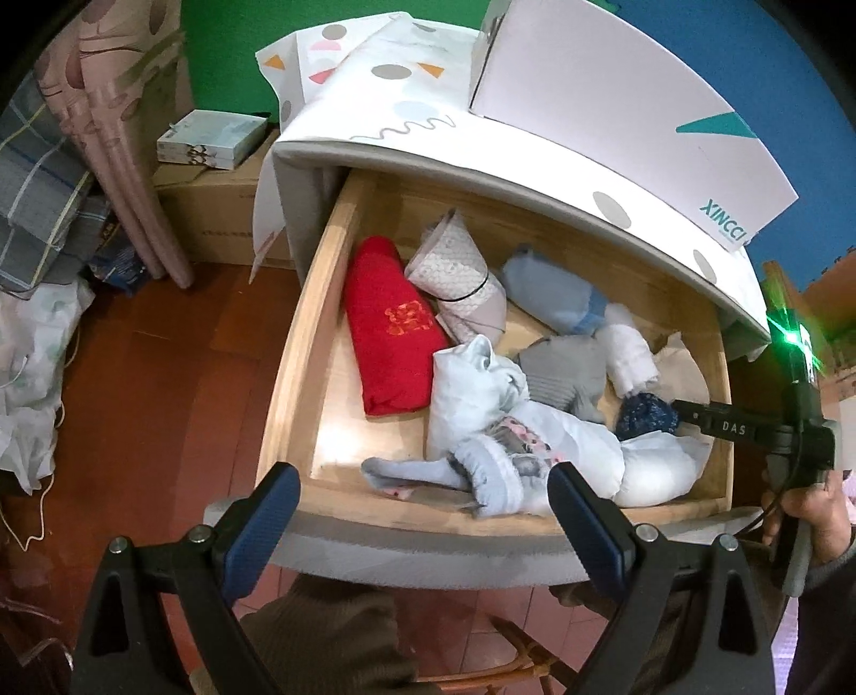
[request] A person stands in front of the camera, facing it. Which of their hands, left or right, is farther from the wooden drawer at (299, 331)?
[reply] Left.
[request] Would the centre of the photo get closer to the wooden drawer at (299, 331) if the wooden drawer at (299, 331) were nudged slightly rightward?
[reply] Yes.
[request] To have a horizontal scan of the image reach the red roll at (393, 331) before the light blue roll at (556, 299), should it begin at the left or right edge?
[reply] Left.
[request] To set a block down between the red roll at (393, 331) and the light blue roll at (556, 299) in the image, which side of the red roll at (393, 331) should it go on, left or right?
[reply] Right.
